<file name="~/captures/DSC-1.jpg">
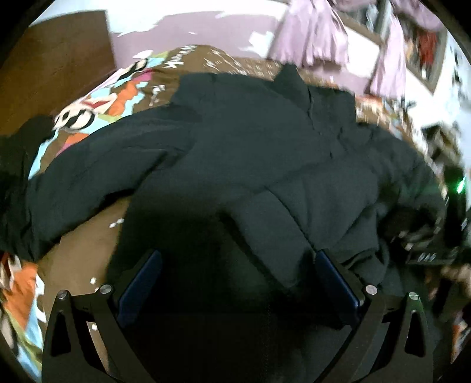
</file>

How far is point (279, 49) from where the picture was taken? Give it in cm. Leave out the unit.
73.8
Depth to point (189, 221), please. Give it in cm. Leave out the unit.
12.2
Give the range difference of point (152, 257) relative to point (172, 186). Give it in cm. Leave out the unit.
-4.2
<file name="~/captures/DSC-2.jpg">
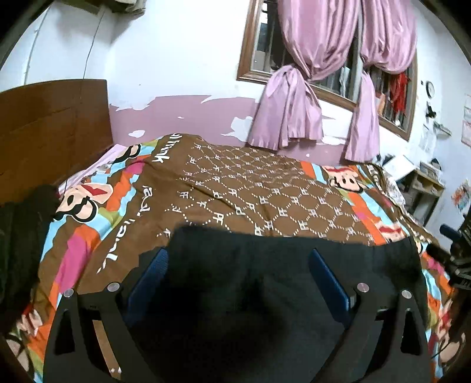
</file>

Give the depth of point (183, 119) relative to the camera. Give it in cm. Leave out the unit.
104.2
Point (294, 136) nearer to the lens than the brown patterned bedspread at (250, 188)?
no
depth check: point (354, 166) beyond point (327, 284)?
yes
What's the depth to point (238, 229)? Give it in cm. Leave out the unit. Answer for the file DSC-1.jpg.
11.2
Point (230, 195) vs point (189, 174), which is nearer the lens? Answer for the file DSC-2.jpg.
point (230, 195)
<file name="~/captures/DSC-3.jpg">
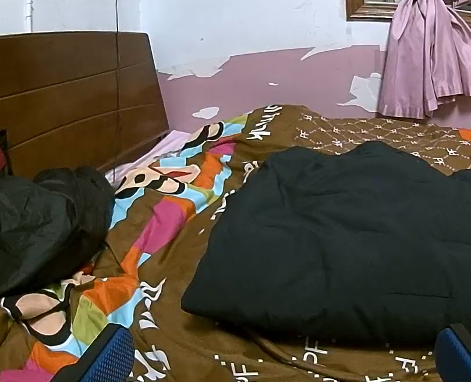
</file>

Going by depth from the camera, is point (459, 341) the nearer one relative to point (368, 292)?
yes
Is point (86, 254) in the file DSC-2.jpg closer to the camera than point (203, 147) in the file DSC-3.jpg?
yes
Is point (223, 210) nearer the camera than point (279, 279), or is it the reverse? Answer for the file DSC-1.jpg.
point (279, 279)
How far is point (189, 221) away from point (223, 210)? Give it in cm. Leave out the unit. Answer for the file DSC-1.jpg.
2.5
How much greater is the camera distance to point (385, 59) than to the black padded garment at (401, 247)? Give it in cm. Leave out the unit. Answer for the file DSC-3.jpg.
99.5
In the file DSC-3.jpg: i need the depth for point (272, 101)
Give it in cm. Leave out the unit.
153.1
